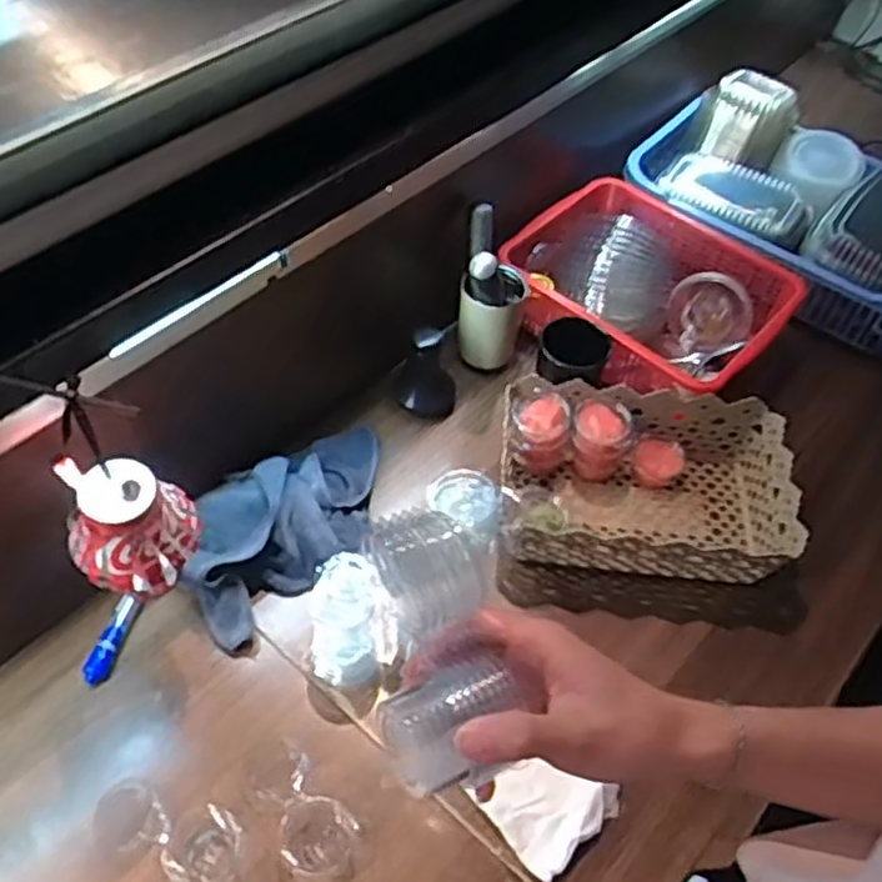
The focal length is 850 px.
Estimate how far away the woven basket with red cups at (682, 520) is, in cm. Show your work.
Endpoints: (499, 466), (801, 495)
Actual size ≈ 31.9 cm
Size in pixels = sqrt((801 - 499)^2 + (495 - 466)^2) = 303 px
Distance = focal length * actual size / size in pixels = 850 * 31.9 / 303 = 89.5 cm
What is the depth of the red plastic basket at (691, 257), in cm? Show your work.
Endpoints: (521, 229), (759, 356)
Actual size ≈ 33.3 cm
Size in pixels = sqrt((759 - 521)^2 + (356 - 229)^2) = 270 px
Distance = focal length * actual size / size in pixels = 850 * 33.3 / 270 = 104.8 cm
